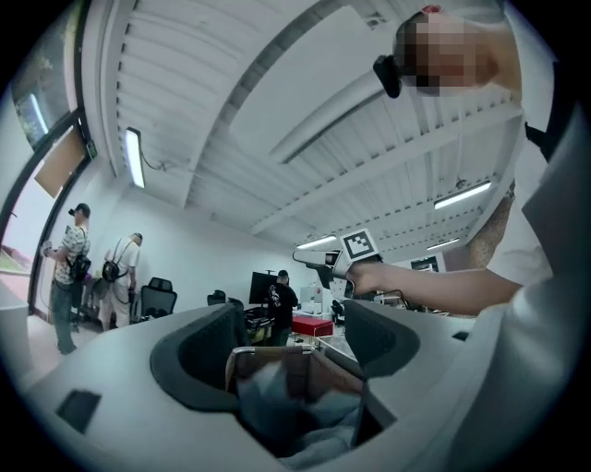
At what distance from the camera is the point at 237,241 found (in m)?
3.51

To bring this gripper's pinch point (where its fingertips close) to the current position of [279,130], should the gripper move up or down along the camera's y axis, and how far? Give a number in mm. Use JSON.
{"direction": "up", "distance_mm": 1030}

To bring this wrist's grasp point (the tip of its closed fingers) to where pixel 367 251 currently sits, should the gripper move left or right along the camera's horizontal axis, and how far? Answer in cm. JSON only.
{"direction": "right", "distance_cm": 13.0}

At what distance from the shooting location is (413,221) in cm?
302.2

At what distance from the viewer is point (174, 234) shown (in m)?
2.39

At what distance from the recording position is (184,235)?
8.335 ft

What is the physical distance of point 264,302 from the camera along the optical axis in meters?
2.97

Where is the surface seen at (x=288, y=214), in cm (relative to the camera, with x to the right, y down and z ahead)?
(-9.7, -40.5, 277.2)

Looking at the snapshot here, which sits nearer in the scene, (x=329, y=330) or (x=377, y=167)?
(x=377, y=167)

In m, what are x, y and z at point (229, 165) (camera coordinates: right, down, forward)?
(-0.959, -1.039, 1.861)

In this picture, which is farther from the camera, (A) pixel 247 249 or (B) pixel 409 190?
(A) pixel 247 249

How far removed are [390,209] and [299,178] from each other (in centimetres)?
214.5

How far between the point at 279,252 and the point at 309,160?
3.19 m

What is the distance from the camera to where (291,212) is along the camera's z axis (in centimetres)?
271.4

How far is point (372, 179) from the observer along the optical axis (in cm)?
198.1

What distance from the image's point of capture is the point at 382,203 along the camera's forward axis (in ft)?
8.24

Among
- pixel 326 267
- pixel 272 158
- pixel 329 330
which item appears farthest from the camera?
pixel 329 330

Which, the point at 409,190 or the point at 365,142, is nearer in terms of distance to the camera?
the point at 365,142

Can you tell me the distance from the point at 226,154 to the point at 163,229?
2069 millimetres

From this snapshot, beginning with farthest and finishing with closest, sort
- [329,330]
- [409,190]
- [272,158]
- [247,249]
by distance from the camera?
[247,249]
[329,330]
[409,190]
[272,158]

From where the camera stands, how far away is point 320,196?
2.24 metres

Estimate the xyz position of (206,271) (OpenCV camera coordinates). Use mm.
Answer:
(-1925, 825, 2742)

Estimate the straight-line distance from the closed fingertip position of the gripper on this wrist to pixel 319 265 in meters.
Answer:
0.20

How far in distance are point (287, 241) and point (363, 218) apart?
236.7 cm

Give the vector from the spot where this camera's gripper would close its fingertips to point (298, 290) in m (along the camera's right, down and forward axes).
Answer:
(0.178, 1.917, 4.525)

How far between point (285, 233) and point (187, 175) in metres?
2.74

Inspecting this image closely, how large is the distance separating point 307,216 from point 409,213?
7.926ft
